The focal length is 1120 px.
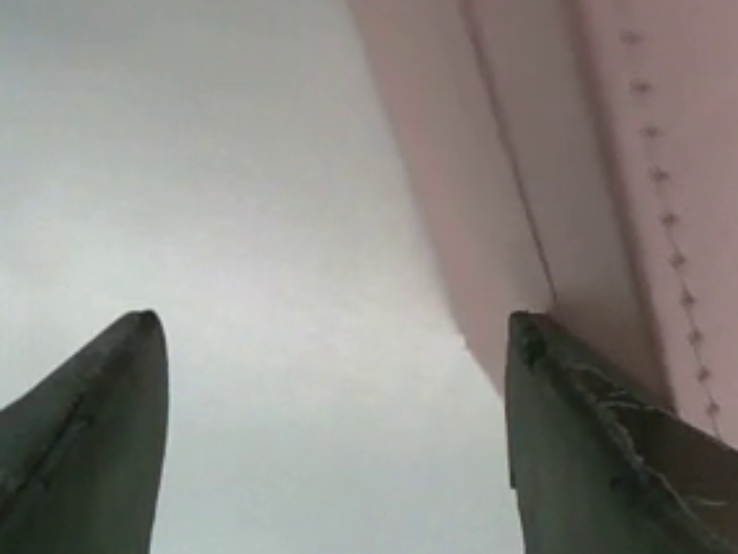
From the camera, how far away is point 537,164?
0.470 ft

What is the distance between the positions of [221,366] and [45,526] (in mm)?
131

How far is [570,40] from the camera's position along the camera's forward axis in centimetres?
13.3

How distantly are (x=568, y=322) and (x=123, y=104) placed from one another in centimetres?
8.6

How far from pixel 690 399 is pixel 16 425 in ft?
0.295

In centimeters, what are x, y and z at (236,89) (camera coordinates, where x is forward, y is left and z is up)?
(19.4, 2.3, 3.3)

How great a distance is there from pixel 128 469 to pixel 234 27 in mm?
93

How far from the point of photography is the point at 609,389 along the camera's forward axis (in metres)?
0.113

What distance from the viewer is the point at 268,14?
189mm

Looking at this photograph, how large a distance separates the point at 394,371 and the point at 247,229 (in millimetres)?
47

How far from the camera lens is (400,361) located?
230 mm

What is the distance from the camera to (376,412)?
0.235m

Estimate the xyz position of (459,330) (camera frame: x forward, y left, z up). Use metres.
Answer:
(0.231, -0.018, -0.011)

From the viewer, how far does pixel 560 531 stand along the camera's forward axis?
0.110 meters

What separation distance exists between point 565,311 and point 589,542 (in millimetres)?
60

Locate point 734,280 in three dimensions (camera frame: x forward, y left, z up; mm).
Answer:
(149, -48, 0)

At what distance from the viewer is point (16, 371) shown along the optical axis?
0.207m

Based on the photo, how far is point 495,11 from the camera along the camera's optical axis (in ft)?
0.447
